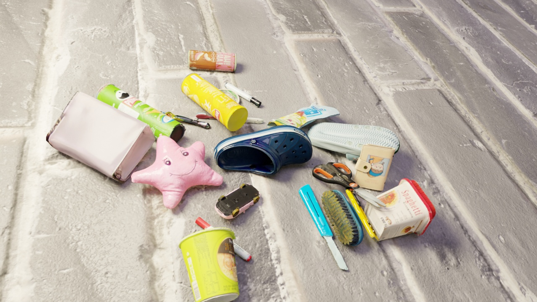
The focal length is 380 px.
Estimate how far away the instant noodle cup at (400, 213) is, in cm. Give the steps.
Edges: (375, 233), (427, 197)
Actual size across the view ~ 14.7 cm
Size in the image = sqrt((427 - 375)**2 + (233 - 197)**2) = 63 px
Distance from the camera = focal length * actual size / size in the image = 380 * 14.7 / 63 = 88.7 cm
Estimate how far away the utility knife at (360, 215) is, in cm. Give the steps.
Edges: (347, 188), (375, 241)
Actual size across the view ~ 13.8 cm
Size in the image = sqrt((375 - 347)**2 + (241 - 188)**2) = 60 px
Distance from the camera = focal length * actual size / size in the image = 380 * 13.8 / 60 = 87.4 cm
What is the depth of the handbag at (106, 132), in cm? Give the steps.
Edges: (60, 115), (142, 157)
Actual size across the view ~ 21.5 cm
Size in the image = sqrt((142 - 60)**2 + (157 - 115)**2) = 92 px
Distance from the camera = focal length * actual size / size in the image = 380 * 21.5 / 92 = 88.8 cm
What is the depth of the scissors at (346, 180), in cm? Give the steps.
Edges: (312, 171), (385, 205)
Actual size across the view ~ 19.4 cm
Size in the image = sqrt((385 - 312)**2 + (205 - 171)**2) = 81 px
Distance from the camera = focal length * actual size / size in the image = 380 * 19.4 / 81 = 91.0 cm
